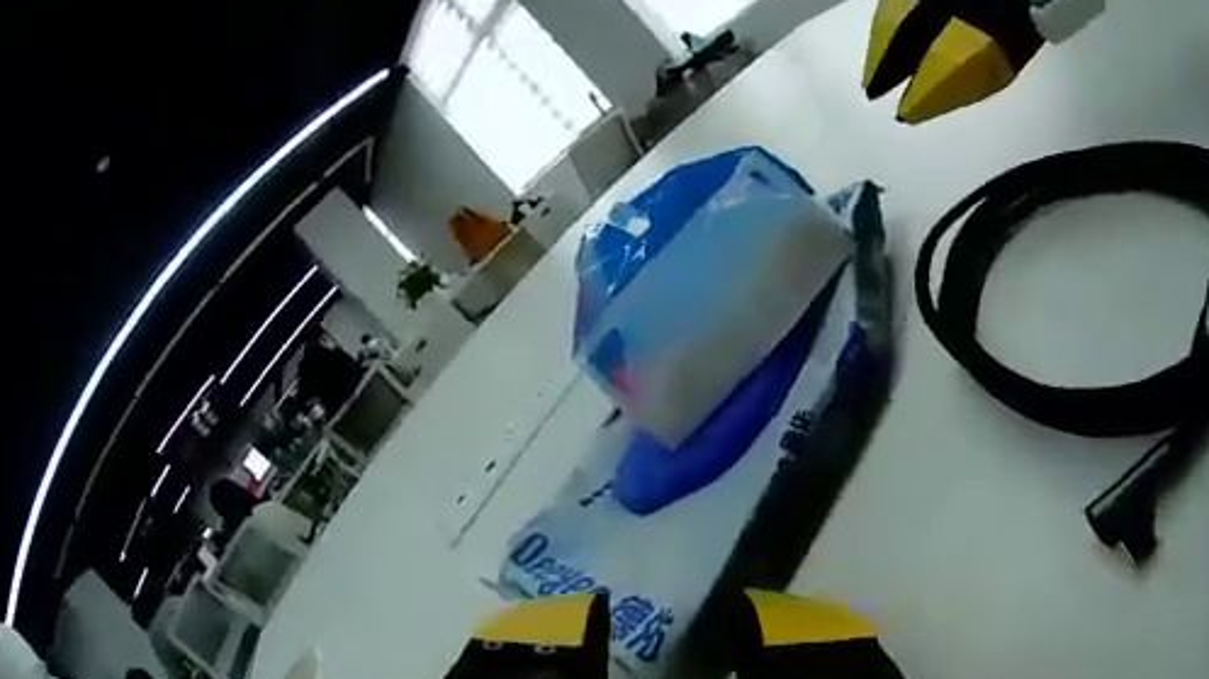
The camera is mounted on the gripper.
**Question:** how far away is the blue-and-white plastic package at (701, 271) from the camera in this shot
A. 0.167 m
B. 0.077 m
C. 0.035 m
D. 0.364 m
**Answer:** A

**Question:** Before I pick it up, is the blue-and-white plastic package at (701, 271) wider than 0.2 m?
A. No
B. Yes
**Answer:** A

